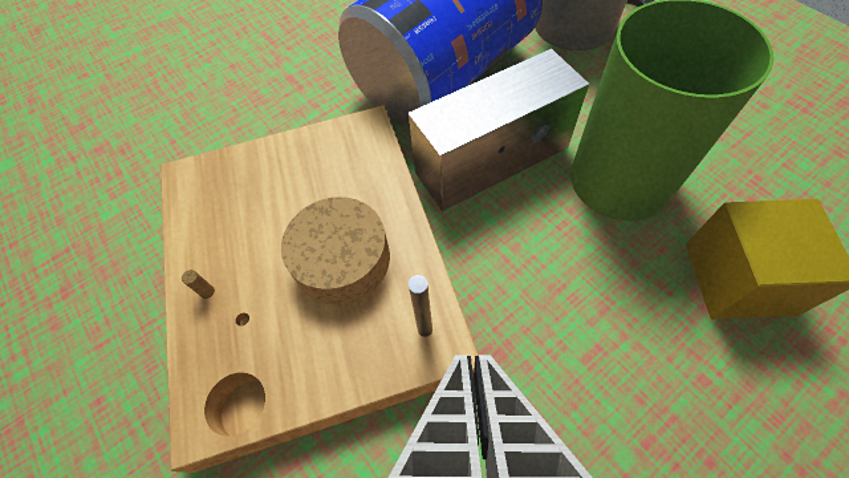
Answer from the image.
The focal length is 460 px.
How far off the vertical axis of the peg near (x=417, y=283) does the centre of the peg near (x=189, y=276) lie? 0.108 metres.
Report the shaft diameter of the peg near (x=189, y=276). 0.007 metres.
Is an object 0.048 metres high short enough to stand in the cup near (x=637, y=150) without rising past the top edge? Yes.
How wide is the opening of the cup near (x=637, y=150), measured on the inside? 0.057 metres.
